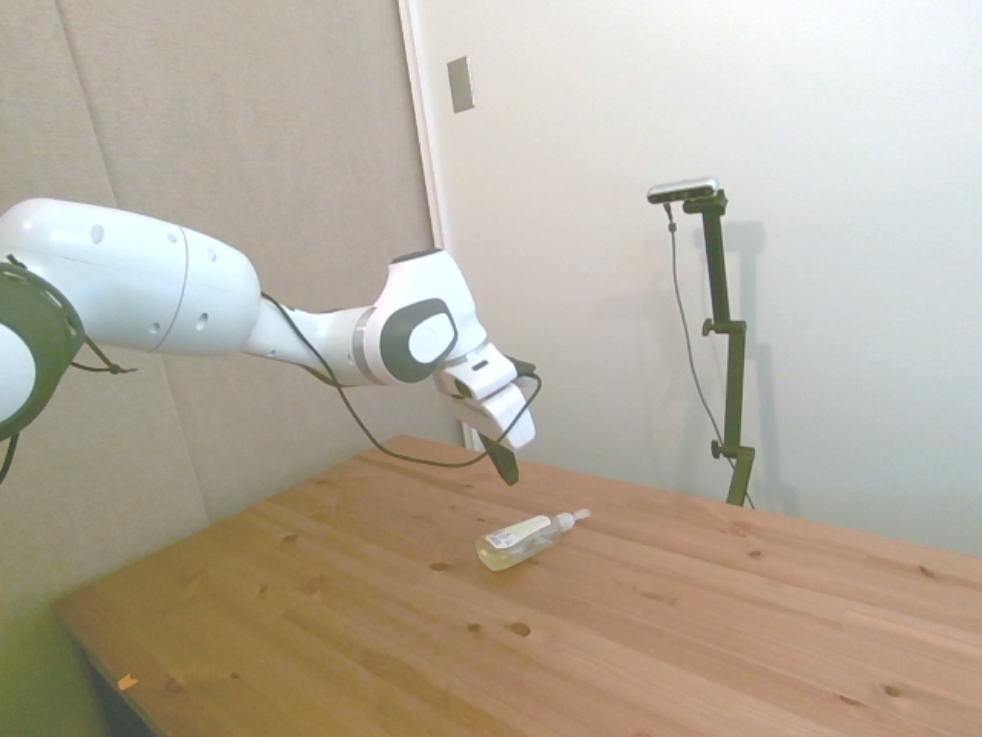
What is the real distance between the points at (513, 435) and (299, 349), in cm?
26.6
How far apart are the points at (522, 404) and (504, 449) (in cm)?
11.6
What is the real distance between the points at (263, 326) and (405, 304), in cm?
15.2
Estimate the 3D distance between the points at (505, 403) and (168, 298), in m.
0.380
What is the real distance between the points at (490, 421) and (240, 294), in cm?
34.8
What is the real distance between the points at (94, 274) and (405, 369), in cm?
30.4
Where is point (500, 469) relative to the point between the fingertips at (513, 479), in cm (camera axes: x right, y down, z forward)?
-1.8, -1.8, -1.7
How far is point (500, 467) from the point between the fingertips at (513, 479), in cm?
3.4
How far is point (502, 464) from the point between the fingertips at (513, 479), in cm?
4.3
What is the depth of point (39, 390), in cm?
37.4
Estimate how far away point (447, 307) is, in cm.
69.8
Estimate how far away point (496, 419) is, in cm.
72.1
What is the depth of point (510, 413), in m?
0.725
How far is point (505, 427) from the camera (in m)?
0.724
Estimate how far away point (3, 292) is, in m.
0.365
